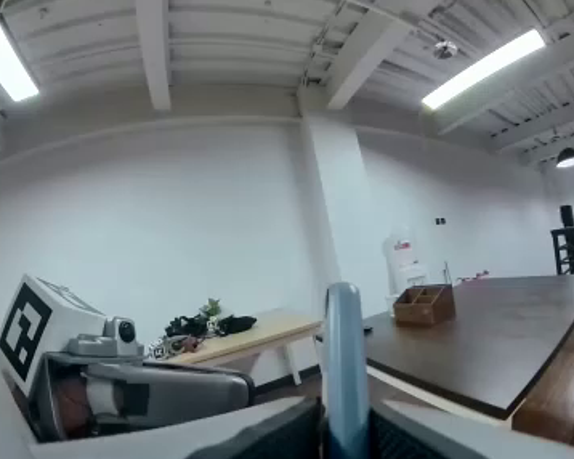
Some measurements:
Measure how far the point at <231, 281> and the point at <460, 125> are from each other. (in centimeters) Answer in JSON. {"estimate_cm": 435.3}
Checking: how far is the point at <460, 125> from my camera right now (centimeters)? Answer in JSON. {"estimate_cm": 351.5}
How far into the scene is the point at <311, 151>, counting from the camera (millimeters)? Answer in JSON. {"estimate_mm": 2436}
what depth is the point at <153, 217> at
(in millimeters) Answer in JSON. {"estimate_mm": 2098}
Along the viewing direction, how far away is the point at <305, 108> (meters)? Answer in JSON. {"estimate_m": 2.455}
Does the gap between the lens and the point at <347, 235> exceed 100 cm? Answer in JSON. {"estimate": true}
